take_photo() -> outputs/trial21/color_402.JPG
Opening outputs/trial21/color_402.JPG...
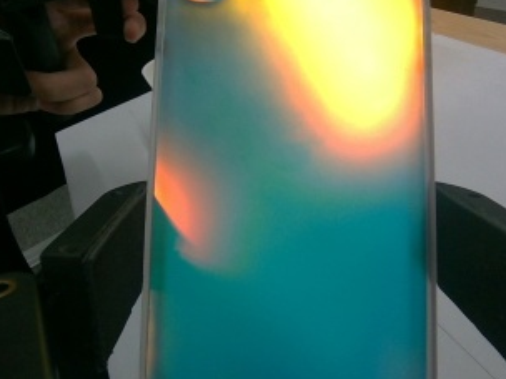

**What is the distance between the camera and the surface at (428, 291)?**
78 millimetres

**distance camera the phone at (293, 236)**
78 millimetres

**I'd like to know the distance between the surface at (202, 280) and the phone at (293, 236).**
22 millimetres

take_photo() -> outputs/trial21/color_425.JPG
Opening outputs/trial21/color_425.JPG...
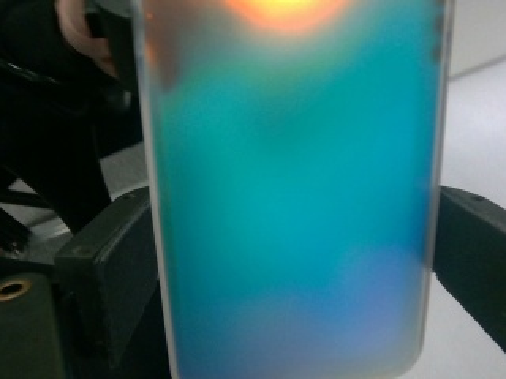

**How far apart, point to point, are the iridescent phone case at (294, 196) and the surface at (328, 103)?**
21 millimetres

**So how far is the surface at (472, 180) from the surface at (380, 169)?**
232 millimetres

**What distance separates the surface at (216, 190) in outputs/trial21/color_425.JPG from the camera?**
75 millimetres

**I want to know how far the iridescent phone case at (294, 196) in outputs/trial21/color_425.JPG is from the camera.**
76 millimetres

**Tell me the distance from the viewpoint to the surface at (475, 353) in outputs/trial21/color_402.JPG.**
209 millimetres

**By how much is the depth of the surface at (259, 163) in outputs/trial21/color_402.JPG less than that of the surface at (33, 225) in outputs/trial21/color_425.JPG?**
1512 millimetres

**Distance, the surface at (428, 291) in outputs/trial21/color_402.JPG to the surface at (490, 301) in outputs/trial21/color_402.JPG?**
12 millimetres

